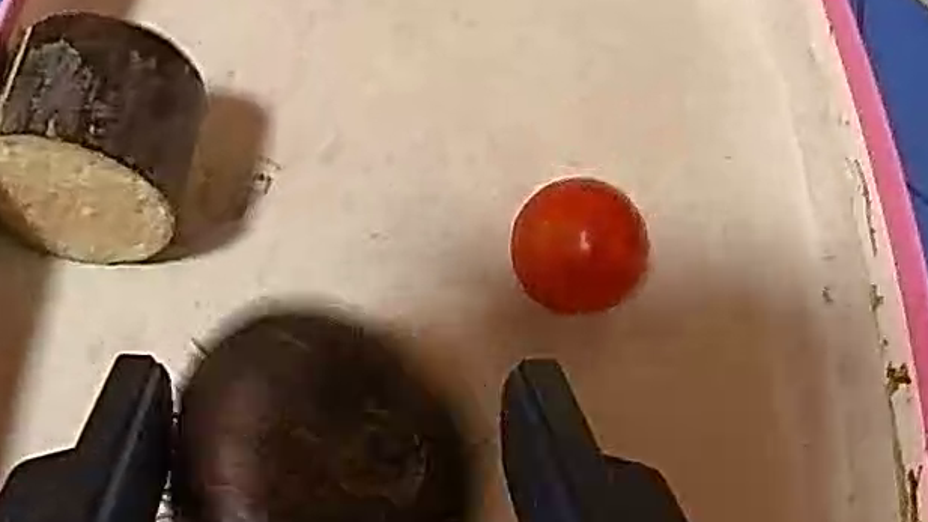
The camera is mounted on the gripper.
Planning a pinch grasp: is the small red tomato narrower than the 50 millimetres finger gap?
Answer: Yes
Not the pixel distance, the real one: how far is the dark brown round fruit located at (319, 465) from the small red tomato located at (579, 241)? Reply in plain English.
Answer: Somewhere around 75 millimetres.
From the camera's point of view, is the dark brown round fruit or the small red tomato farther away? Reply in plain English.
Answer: The small red tomato, it's more distant.
